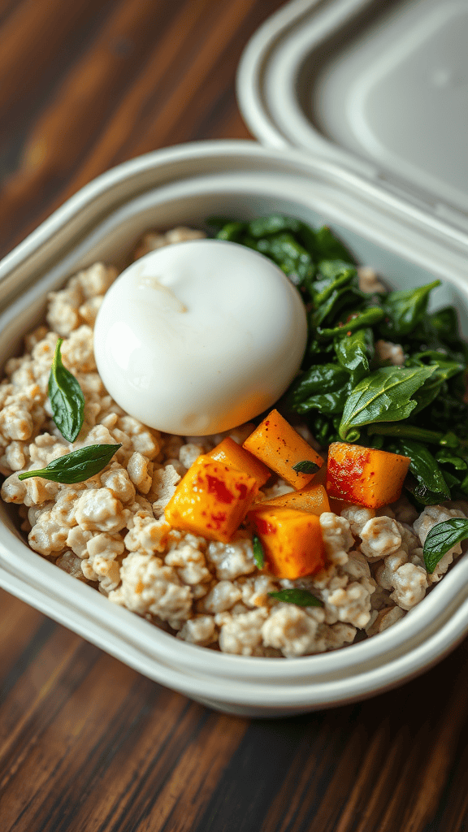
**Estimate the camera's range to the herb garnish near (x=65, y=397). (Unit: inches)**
9

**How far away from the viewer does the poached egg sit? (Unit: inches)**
8

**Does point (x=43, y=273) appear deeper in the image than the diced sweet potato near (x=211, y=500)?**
Yep.

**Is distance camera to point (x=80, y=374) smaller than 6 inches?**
Nope.

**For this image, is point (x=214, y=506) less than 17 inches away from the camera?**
Yep.

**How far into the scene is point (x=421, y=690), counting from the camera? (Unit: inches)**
9

